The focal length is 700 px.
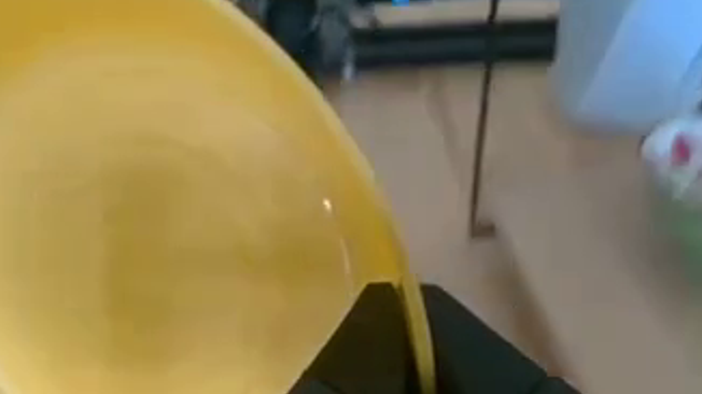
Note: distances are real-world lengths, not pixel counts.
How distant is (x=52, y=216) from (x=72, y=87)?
2.9 centimetres

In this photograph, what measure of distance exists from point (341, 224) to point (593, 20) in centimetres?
50.2

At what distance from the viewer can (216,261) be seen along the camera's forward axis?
142mm

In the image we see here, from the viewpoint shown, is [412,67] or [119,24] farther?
[412,67]

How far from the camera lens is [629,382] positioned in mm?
374

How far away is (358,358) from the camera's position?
0.08m

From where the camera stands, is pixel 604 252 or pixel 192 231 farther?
pixel 604 252

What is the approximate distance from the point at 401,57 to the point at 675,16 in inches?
14.00

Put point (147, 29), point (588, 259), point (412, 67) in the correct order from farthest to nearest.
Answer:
point (412, 67) > point (588, 259) > point (147, 29)

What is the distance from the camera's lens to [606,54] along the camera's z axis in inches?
21.93

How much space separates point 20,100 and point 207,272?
51 mm

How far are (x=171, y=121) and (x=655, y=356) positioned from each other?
1.141 feet

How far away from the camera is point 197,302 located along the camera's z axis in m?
0.14

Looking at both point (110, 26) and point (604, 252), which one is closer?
point (110, 26)

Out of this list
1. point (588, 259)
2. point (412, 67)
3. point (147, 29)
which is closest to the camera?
point (147, 29)

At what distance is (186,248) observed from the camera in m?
0.14

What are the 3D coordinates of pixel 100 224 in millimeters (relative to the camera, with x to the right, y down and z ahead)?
(-53, 6, 145)

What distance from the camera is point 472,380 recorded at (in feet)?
0.24

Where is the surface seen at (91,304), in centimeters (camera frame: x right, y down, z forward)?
(-5.6, 2.3, 14.8)

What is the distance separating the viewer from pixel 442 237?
542mm

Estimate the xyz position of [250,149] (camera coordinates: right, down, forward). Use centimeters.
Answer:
(-1.9, -0.9, 13.3)

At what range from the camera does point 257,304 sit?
0.464 feet
